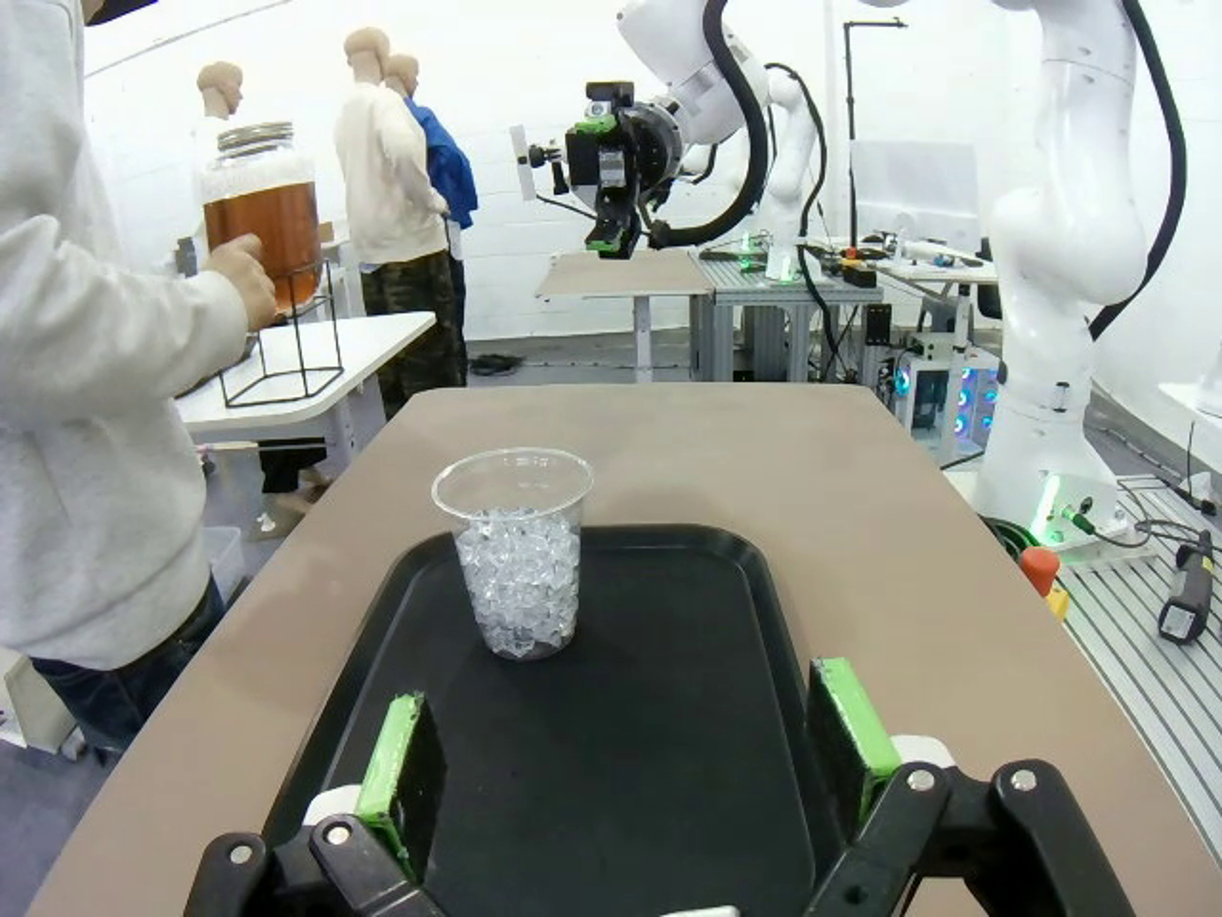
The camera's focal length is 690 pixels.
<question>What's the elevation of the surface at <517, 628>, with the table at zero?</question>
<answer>Its height is 1.1 inches.</answer>
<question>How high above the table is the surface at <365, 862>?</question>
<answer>Its height is 7.8 inches.</answer>
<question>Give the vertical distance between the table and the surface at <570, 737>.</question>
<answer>Its height is 0.0 inches.</answer>
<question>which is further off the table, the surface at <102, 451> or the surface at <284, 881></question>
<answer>It's the surface at <284, 881>.</answer>
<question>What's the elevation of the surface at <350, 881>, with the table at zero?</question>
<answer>Its height is 7.9 inches.</answer>
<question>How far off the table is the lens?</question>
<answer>It's 10.9 inches up.</answer>
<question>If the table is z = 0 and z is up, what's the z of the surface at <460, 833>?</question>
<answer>Its height is 0.0 inches.</answer>
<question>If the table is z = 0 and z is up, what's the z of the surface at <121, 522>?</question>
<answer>It's 2.5 inches up.</answer>
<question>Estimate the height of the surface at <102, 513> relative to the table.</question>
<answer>It's 3.1 inches up.</answer>
